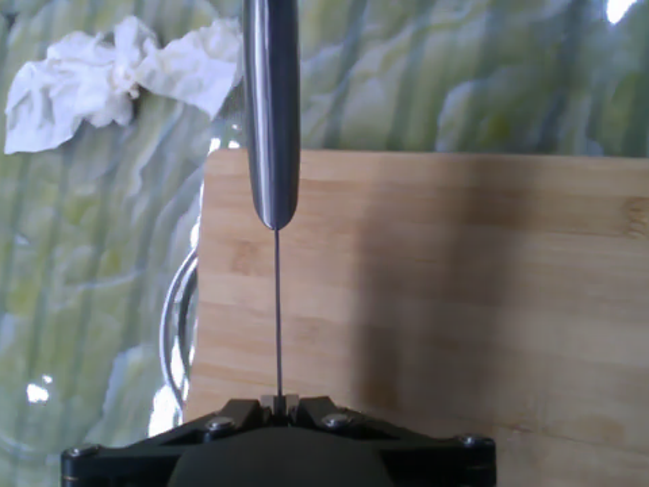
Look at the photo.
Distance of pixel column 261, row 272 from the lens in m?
0.371

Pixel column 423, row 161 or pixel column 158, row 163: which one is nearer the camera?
pixel column 423, row 161

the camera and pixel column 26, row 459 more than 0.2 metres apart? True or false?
True.

